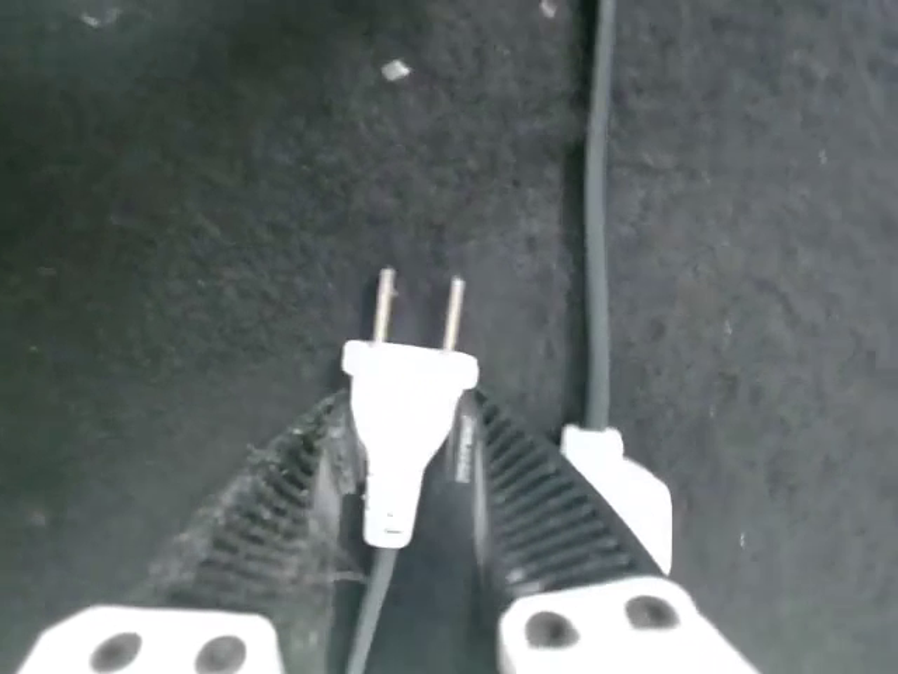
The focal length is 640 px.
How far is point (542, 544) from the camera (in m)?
0.089
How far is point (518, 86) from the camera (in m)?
0.115
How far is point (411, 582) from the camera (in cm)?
13.3
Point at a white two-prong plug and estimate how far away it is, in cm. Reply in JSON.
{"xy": [407, 389], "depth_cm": 11.5}
